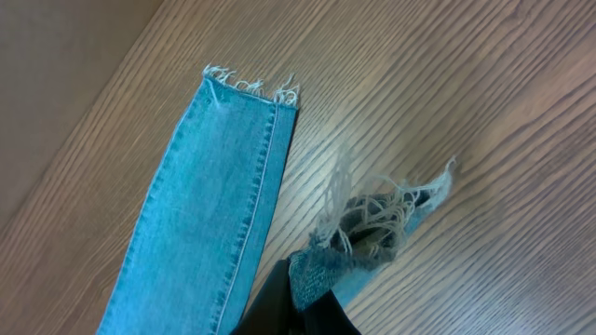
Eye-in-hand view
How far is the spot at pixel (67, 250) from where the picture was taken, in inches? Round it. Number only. 16
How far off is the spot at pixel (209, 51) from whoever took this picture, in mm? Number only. 348
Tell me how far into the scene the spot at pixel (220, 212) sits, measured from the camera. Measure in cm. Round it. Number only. 35
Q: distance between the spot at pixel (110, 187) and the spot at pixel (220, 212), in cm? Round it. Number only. 16
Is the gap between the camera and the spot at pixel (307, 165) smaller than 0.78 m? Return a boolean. True
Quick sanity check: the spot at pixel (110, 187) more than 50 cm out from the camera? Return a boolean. False
